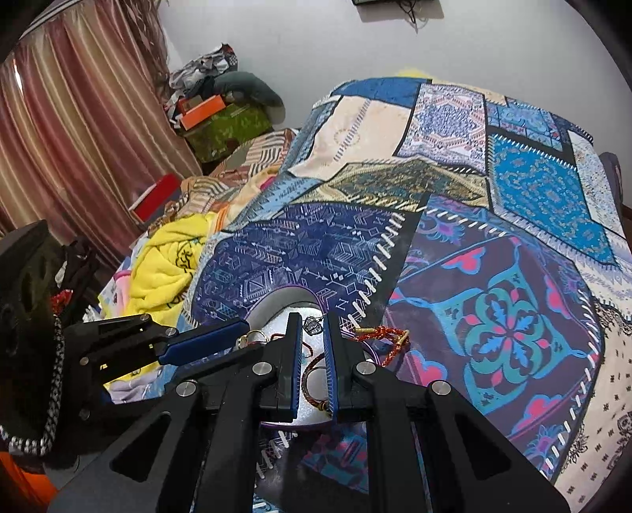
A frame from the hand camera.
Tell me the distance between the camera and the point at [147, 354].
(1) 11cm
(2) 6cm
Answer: 1
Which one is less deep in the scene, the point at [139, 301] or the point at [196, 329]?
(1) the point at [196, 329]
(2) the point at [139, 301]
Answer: 1
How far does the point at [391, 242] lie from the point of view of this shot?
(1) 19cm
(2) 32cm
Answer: 1
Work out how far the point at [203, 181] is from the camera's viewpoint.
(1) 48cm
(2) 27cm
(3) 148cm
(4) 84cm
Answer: 4
